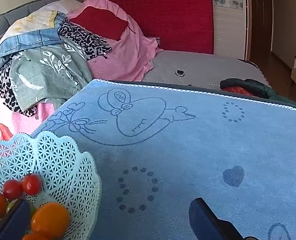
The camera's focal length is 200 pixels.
- What depth would a depth sensor at the camera report for the basket located at (44,146), in cm? A rough figure will do. Write numbers in words.
- Twenty-three centimetres.
- What depth would a depth sensor at the camera report for the point at (201,46), in cm? A rough figure will do. Write numbers in words.
- Two hundred seventy-seven centimetres.
- What depth would a depth sensor at the camera report for the point at (165,168), in cm? A rough figure will do. Write numbers in words.
- Twenty-six centimetres.
